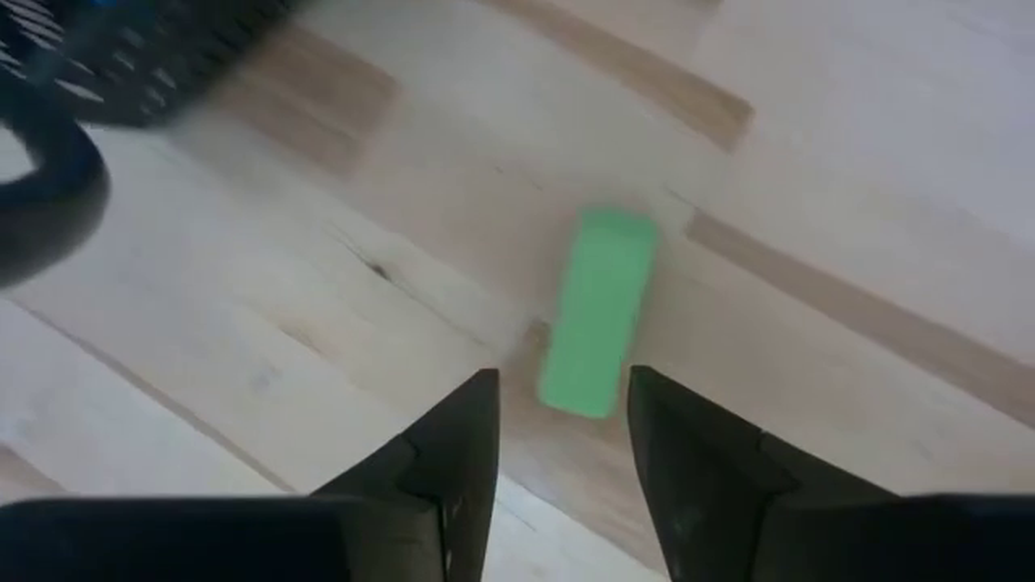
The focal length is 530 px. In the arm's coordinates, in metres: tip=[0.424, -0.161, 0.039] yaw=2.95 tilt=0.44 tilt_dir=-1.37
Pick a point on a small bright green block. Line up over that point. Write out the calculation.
Small bright green block: pixel (616, 241)
Spot straight below the gripper: (582, 369)
Error right in the image: about 0.010 m
Error up in the image: about 0.037 m
Image right, in the arm's axes = (cos(yaw), sin(yaw)) = (cos(2.95), sin(2.95)) = (-0.982, 0.190)
Image up, in the arm's axes = (-sin(yaw), cos(yaw)) = (-0.190, -0.982)
Move = error right * image right + error up * image up = 0.010 * (-0.982, 0.190) + 0.037 * (-0.190, -0.982) = (-0.017, -0.034) m
Target = tip + move = (0.424, -0.161) + (-0.017, -0.034) = (0.407, -0.195) m
Length of the move = sqrt((-0.017)^2 + (-0.034)^2) = 0.038 m
Already lined up (within 0.02 m)? 0.038 >= 0.02, so no
